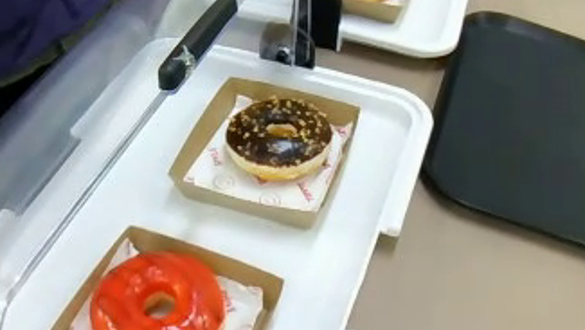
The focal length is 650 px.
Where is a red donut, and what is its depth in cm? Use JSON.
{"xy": [157, 312], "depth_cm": 47.1}
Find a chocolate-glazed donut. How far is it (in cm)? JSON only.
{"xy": [278, 137], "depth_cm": 54.6}
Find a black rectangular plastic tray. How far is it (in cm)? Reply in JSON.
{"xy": [549, 137], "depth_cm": 59.6}
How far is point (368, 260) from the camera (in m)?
0.482
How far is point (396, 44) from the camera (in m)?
0.663
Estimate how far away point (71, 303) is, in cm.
45.0
